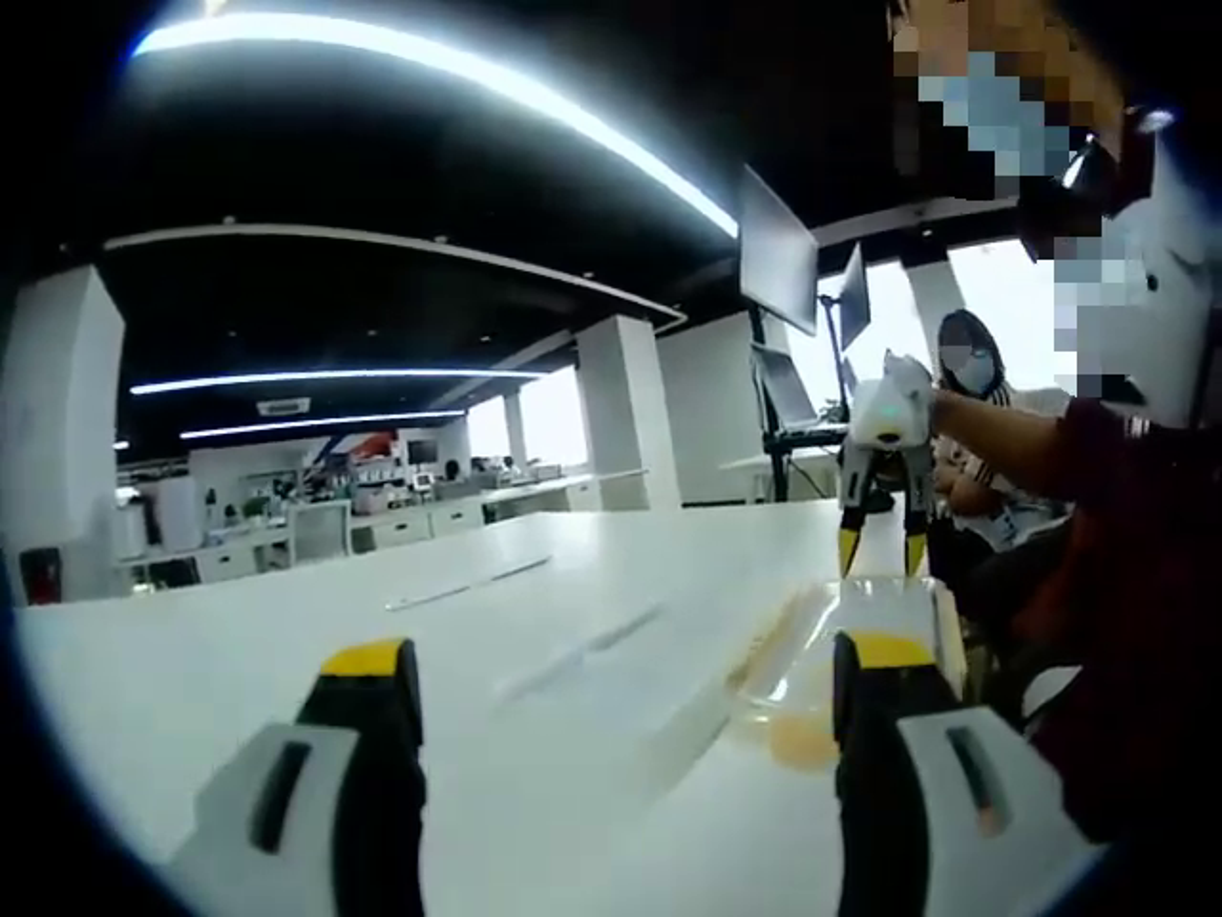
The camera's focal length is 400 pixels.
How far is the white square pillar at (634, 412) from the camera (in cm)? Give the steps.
Physical size: about 99.9 cm
Edges: (587, 419), (664, 409)
Size in the image = sqrt((664 - 587)^2 + (419 - 409)^2) = 78 px
Depth = focal length * physical size / size in the image = 400 * 99.9 / 78 = 512.3 cm
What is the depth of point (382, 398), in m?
5.992
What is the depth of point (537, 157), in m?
2.136
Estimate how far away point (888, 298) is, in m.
3.666
